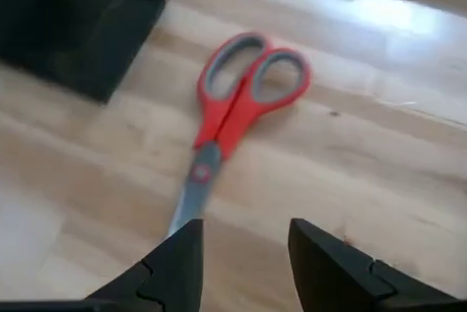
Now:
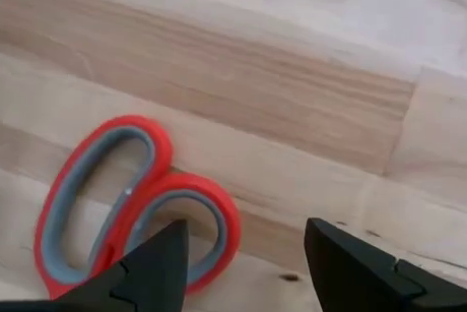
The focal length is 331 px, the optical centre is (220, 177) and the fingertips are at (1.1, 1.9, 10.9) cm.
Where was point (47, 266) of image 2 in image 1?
[205, 91]
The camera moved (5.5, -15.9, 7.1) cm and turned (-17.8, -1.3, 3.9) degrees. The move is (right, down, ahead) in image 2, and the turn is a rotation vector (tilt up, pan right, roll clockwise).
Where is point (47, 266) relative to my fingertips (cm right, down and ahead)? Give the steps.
Match in image 1: (205, 91)
Lens distortion: small
Corrected for the turn = (205, 91) rotated by (17.8, 1.3, -3.9) degrees = (200, -31)
Shift in y = -31 - 266 = -297 px
Pixels from centre = -31 - 177 = -208 px
Depth = (focal length × move down - pixels from centre × move ahead) / shift = (331 × (-15.9) - (-208) × 7.1) / (-297) = (-5262.9 - (-1476.8)) / (-297) = -3786.1 / (-297) = 12.7 cm
Right of the camera = (x - centre x) × depth / focal length = (47 - 220) × 12.7 / 331 = -6.6 cm
Down from the camera = (y - centre y) × depth / focal length = (266 - 177) × 12.7 / 331 = 3.4 cm
From the fingertips = (right, down, depth) - fingertips = (-6.6, 3.4, 12.7) - (1.1, 1.9, 10.9) = (-7.7, 1.5, 1.8) cm
If I closed now, would that point be between the fingertips? no
